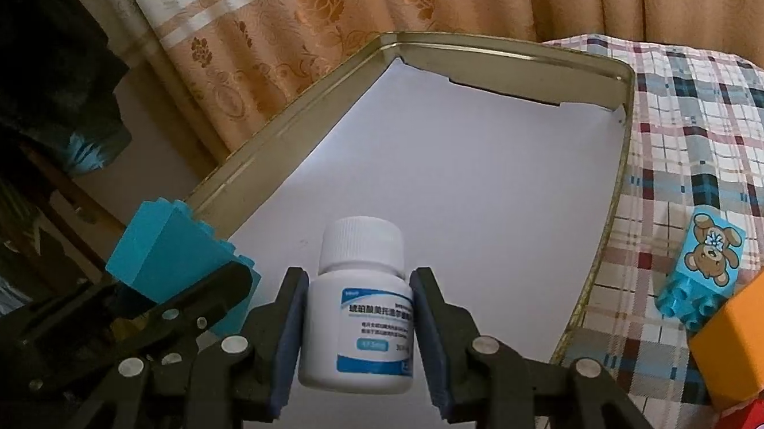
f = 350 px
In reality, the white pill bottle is 32 mm wide.
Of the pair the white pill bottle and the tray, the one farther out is the tray.
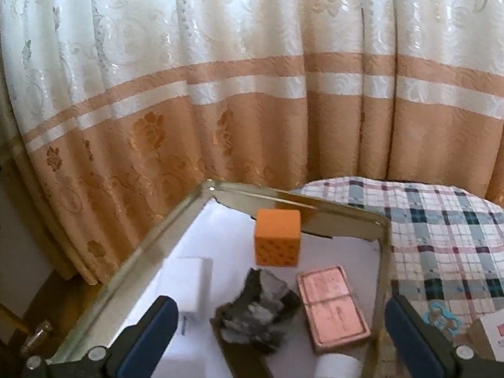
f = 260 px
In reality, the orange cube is 39 mm wide.
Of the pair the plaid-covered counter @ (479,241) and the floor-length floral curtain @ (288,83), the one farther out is the floor-length floral curtain.
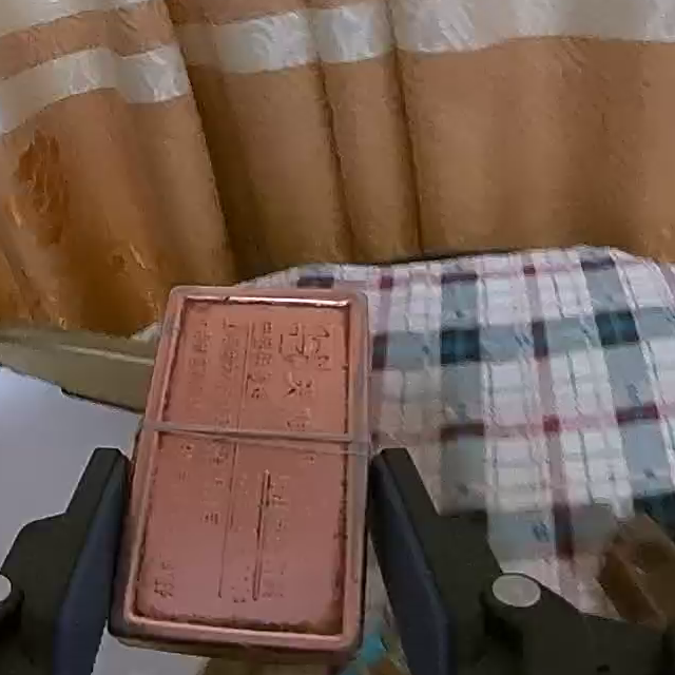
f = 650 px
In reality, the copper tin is 42 mm wide.
